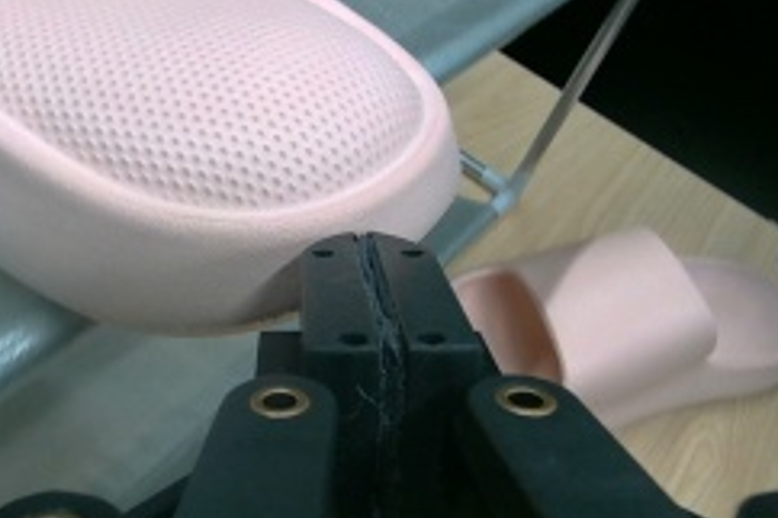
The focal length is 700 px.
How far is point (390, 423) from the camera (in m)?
0.086
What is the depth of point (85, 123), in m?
0.123
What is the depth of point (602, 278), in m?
0.336
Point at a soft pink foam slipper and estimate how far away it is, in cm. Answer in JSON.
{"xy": [663, 333], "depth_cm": 31.9}
